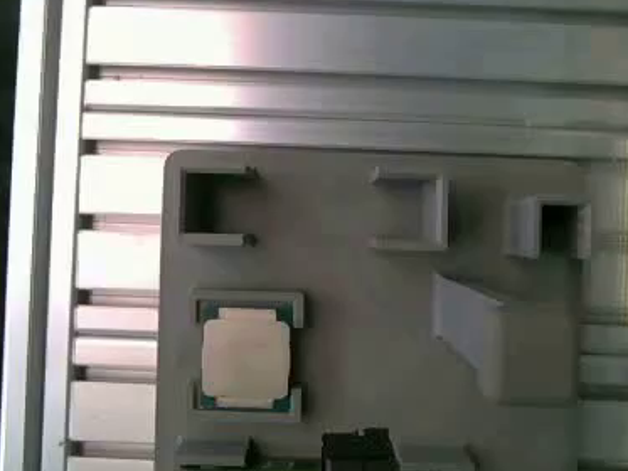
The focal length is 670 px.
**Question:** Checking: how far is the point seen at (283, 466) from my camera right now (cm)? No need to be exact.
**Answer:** 34

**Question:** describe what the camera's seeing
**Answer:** A grey fixture plate with several raised holders and a chip in one of them, lying on a ribbed metal surface.

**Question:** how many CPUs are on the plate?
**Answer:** There is one CPU.

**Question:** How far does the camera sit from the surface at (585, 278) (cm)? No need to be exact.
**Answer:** 35

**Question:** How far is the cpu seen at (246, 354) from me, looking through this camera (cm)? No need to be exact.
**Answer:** 33

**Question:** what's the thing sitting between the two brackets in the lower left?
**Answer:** It's a CPU with a pale metal lid and green edges.

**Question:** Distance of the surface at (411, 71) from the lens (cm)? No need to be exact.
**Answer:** 35

